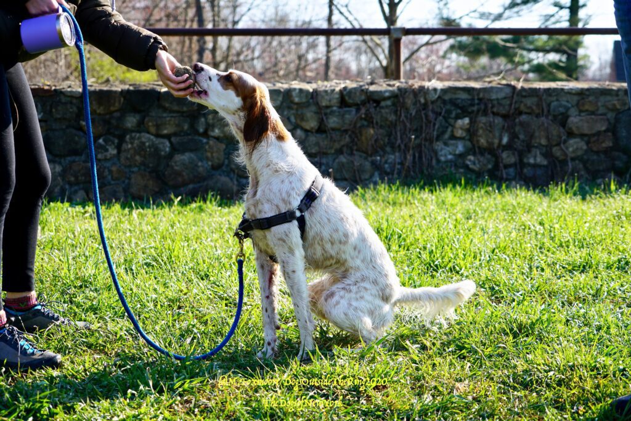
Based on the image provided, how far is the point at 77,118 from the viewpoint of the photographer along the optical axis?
5.65m

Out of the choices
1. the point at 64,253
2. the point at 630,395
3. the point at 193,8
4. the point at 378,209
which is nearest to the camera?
the point at 630,395

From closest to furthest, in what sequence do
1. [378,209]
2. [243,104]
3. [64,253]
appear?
1. [243,104]
2. [64,253]
3. [378,209]

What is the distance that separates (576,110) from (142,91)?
4325 mm

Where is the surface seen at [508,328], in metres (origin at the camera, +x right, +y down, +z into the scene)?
(0.89, 0.54, 2.74)

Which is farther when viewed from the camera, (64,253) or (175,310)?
(64,253)

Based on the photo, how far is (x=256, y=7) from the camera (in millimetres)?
9109

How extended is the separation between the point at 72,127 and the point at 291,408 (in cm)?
445

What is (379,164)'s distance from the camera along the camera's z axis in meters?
5.98

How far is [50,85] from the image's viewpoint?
18.5 ft

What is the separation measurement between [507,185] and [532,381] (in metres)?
3.90

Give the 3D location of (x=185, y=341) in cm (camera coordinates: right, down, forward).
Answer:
(-59, 59, 271)

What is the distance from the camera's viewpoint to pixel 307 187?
2684 mm

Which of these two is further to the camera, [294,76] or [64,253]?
[294,76]

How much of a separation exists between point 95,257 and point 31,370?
126cm

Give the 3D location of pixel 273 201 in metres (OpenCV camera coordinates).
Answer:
(-0.19, -0.04, 2.63)

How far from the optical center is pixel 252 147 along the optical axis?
2.73 metres

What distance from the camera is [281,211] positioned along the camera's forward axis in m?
2.63

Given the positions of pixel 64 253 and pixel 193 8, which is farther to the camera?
pixel 193 8

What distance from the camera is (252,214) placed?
266 cm

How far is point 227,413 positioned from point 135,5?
27.5 feet

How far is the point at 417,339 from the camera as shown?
2.72 metres

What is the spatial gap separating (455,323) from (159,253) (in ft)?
6.17
